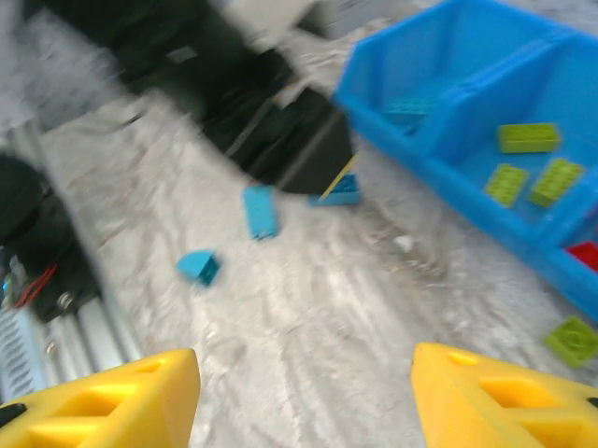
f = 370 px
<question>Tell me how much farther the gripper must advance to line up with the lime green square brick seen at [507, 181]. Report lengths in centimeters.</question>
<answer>33.6 centimeters</answer>
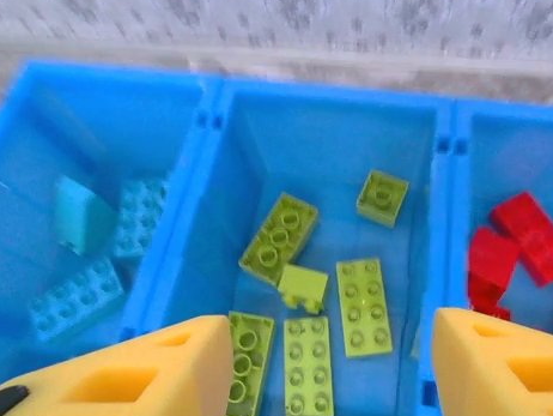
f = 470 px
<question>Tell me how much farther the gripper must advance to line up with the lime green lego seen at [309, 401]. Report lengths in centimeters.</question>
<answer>13.7 centimeters</answer>
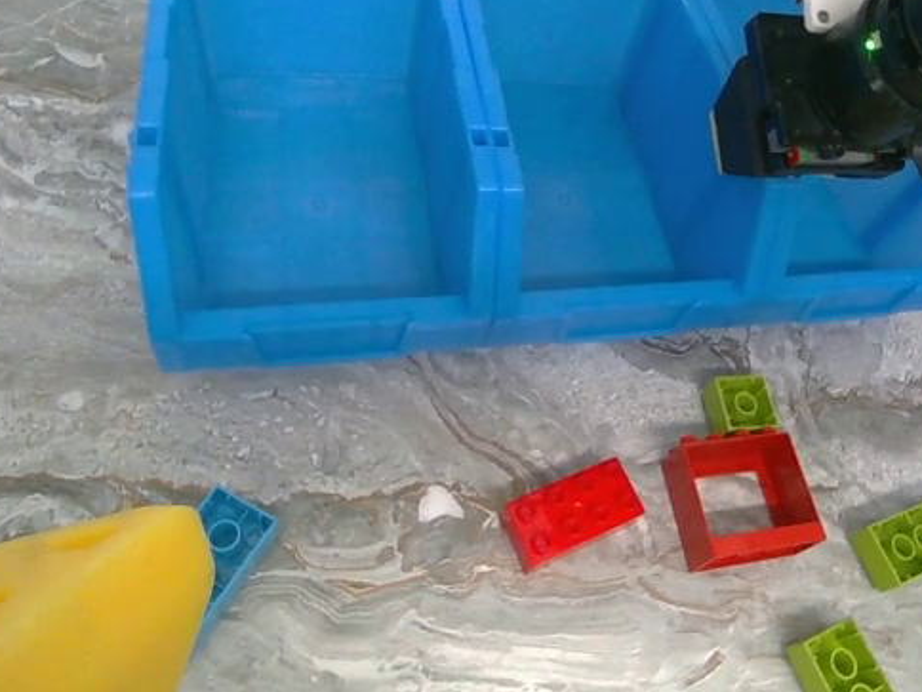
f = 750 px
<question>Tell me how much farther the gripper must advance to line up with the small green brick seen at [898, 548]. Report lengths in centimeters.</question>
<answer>22.7 centimeters</answer>
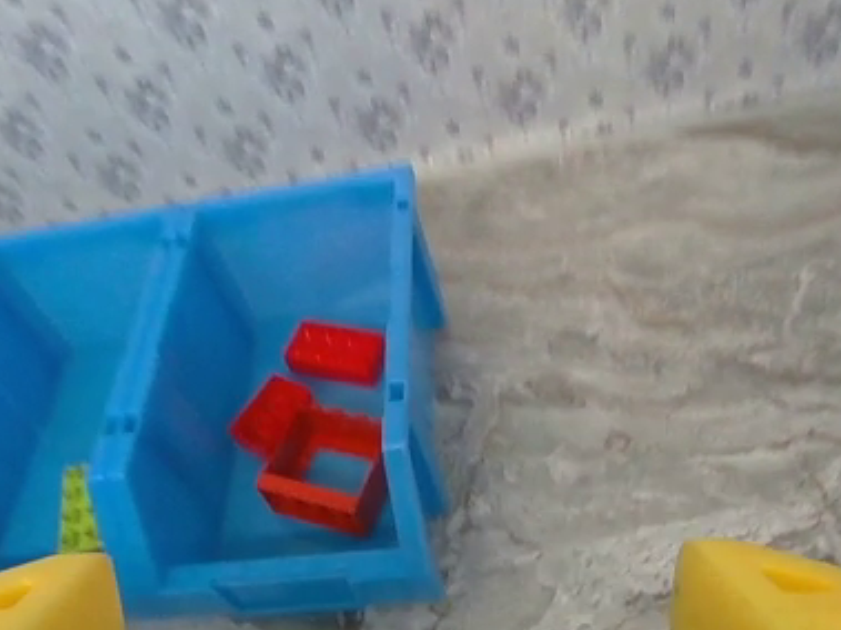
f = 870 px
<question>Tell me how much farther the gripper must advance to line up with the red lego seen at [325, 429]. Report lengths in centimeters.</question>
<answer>36.2 centimeters</answer>
